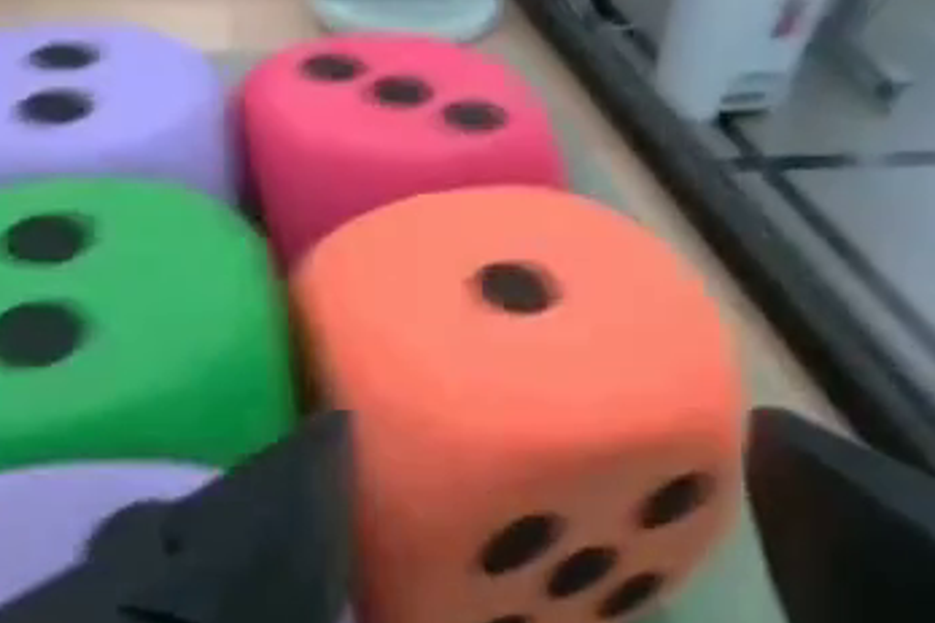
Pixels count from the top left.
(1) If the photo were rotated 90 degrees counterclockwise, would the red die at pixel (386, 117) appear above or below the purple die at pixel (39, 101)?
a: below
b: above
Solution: b
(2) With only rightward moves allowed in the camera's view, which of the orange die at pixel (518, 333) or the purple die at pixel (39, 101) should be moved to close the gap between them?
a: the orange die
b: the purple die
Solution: b
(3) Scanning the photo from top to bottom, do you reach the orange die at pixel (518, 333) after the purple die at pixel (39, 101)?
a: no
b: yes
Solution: b
